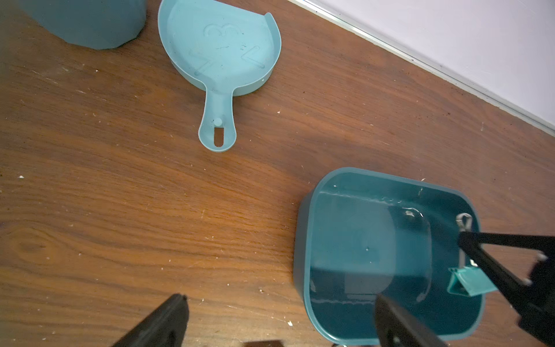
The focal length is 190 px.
Depth aside, aligning with the light-teal dustpan at (220, 41) needs a move of 74 millimeters left and 130 millimeters up.
Along the gripper's pointing direction, the light-teal dustpan at (220, 41) lies ahead of the fingertips by 244 millimeters.
